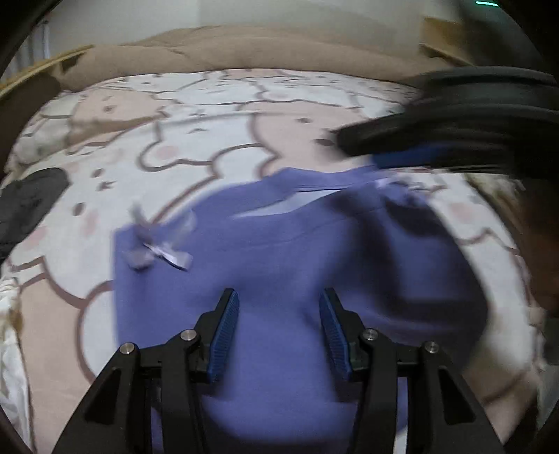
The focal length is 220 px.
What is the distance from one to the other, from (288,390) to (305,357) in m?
0.02

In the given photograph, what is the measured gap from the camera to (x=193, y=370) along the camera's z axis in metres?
0.06

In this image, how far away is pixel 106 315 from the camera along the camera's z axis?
0.13 m

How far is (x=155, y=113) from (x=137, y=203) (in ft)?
0.90

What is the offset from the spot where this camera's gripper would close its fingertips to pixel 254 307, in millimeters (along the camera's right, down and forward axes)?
(-13, 7, -3)

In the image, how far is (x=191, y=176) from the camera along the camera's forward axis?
239 millimetres

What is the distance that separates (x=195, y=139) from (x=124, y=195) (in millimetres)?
142

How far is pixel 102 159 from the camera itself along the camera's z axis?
264mm

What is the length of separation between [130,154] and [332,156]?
0.32 m

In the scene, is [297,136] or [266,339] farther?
[297,136]

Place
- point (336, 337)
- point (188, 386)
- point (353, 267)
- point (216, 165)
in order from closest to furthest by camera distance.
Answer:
point (188, 386), point (336, 337), point (353, 267), point (216, 165)

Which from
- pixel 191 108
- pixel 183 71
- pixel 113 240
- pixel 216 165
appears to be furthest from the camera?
pixel 183 71

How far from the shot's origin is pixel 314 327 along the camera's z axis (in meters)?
0.12

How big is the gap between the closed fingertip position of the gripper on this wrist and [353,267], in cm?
5.6

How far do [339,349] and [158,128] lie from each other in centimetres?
42.6

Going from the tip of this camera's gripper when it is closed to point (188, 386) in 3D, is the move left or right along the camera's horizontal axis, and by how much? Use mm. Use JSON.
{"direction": "left", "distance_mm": 27}

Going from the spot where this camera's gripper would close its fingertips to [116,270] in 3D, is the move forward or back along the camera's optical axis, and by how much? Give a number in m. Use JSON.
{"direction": "forward", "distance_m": 0.025}

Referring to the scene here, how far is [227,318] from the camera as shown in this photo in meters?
0.10

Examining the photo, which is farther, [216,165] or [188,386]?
[216,165]

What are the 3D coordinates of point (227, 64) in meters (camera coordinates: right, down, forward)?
(-0.177, -0.635, 0.570)

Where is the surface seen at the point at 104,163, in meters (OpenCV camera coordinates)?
(-0.289, -0.128, 0.259)

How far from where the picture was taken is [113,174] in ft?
0.80

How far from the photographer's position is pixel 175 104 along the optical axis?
0.38 metres

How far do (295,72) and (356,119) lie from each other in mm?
465

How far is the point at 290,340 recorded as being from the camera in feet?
0.38

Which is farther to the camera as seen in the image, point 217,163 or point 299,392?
point 217,163

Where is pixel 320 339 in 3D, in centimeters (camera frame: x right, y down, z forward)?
(2.6, 5.9, 11.7)
